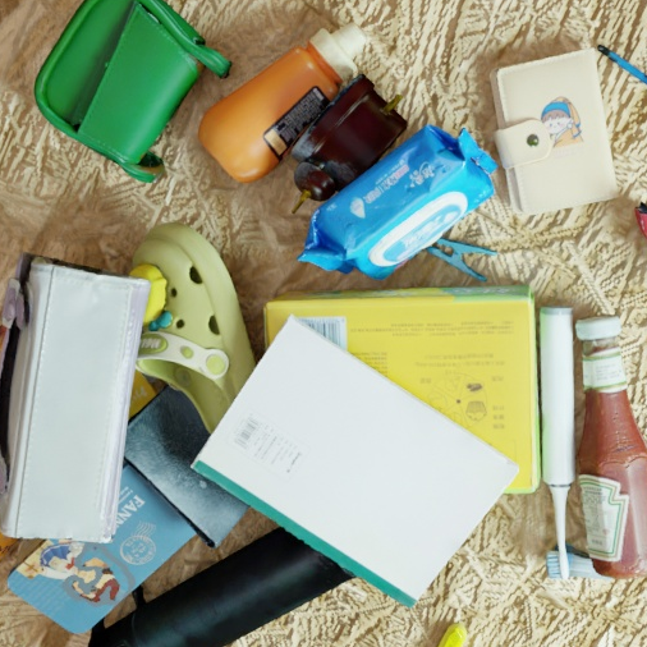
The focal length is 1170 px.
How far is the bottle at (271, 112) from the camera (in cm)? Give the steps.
Endpoints: (215, 160), (365, 35)
Real span ≈ 15.0 cm
Span in the image = sqrt((365 - 215)^2 + (160 - 35)^2) = 195 px
Distance from the camera = focal length * real span / span in the image = 1170 * 15.0 / 195 = 90.0 cm
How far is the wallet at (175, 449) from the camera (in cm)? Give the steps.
Endpoints: (139, 411), (243, 516)
Real span ≈ 12.0 cm
Span in the image = sqrt((243 - 139)^2 + (516 - 411)^2) = 148 px
Distance from the camera = focal length * real span / span in the image = 1170 * 12.0 / 148 = 94.9 cm
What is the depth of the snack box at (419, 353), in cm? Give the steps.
Endpoints: (264, 339), (537, 339)
Real span ≈ 21.6 cm
Span in the image = 537 - 264 = 273 px
Distance from the camera = focal length * real span / span in the image = 1170 * 21.6 / 273 = 92.6 cm
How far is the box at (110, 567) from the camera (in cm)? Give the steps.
Endpoints: (39, 612), (163, 496)
Real span ≈ 14.2 cm
Span in the image = sqrt((163 - 39)^2 + (612 - 496)^2) = 170 px
Distance from the camera = focal length * real span / span in the image = 1170 * 14.2 / 170 = 97.7 cm
